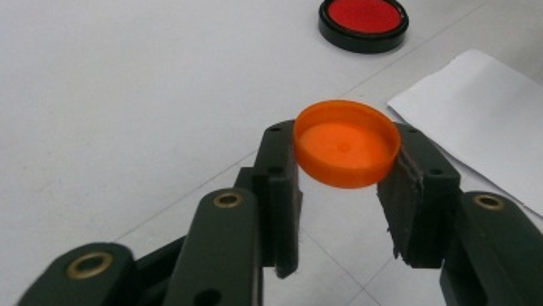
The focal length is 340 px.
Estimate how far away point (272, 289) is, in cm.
14.8
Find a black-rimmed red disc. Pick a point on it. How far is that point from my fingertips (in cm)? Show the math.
Where the fingertips would meet: at (331, 168), depth ~ 10.8 cm
Black-rimmed red disc: at (364, 21), depth ~ 25.2 cm
Ahead = object depth - fingertip depth = 25.2 - 10.8 = 14.4 cm
Right of the fingertips ~ 3.1 cm
Down from the fingertips ~ -11.6 cm
Total distance = sqrt(ahead**2 + right**2 + down**2) = sqrt(14.4**2 + 3.1**2 + (-11.6)**2) = 18.7 cm
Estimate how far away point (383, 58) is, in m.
0.249
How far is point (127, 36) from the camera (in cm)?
24.1
